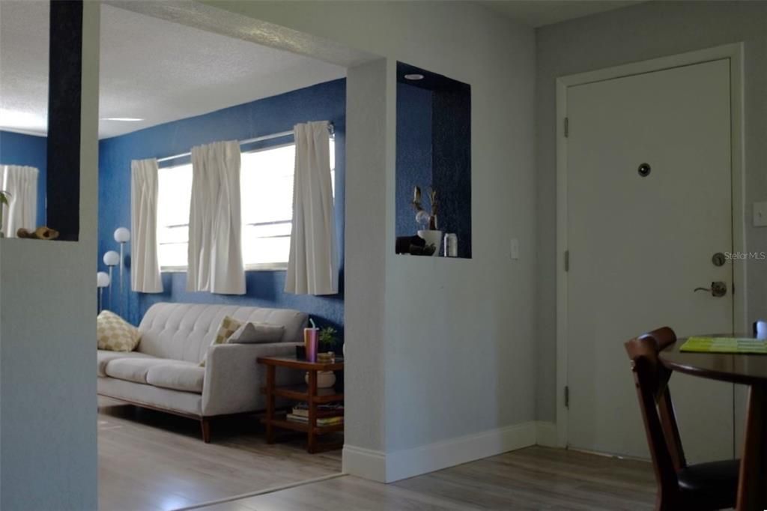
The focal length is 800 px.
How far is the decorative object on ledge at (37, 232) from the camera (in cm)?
273.6
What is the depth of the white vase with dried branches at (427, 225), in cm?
419.9
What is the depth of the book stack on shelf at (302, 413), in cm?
492.2
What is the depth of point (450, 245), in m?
4.273
